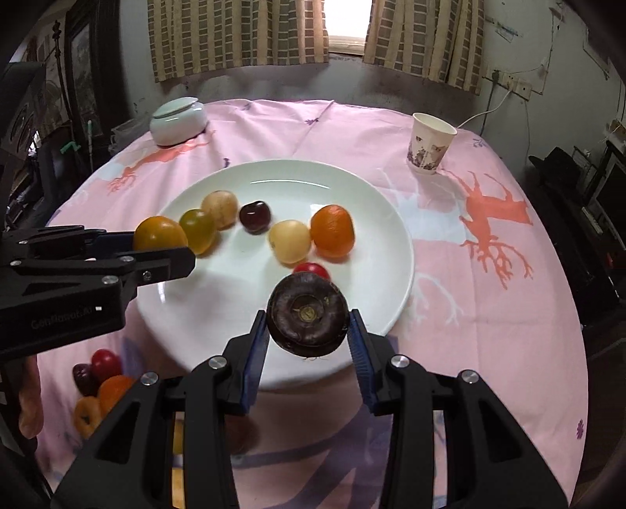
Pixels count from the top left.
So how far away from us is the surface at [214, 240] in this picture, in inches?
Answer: The camera is 9.3 inches from the surface at [214, 240].
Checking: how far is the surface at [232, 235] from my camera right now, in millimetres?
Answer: Roughly 240 millimetres.
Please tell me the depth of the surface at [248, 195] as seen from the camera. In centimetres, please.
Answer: The surface at [248, 195] sits about 27.5 centimetres away.
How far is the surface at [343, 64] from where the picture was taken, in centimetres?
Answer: Estimated at 76.7 centimetres.
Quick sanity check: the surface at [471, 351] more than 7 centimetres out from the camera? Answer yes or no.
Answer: Yes
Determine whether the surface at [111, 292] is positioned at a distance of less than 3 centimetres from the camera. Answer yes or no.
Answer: No
